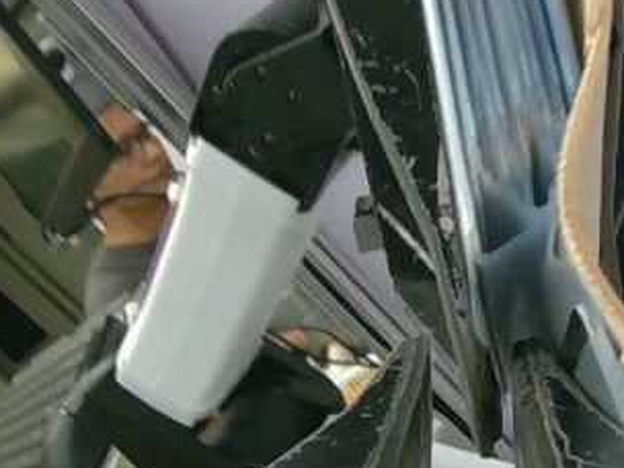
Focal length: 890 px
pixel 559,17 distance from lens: 15cm.
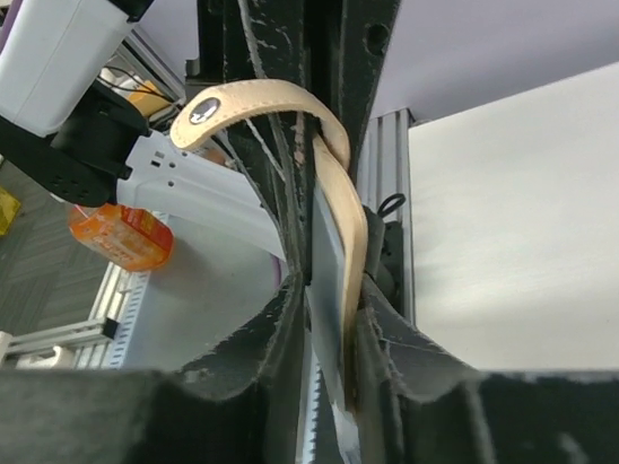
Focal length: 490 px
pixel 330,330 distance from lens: 14cm.
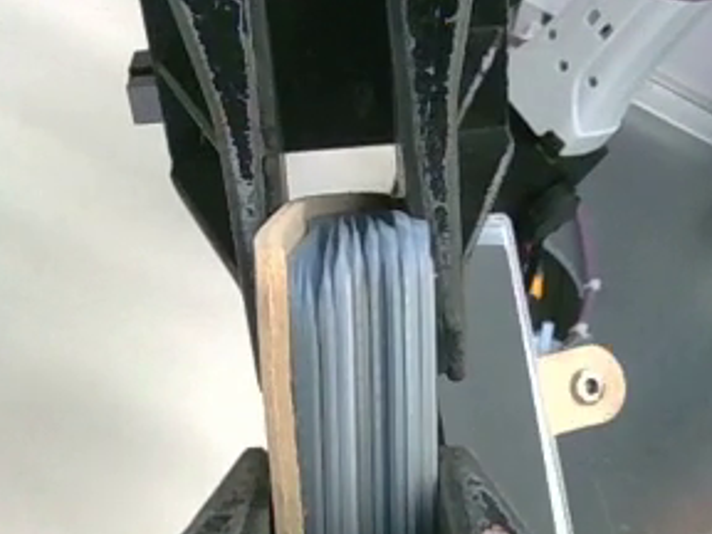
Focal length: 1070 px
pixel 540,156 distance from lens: 58cm.
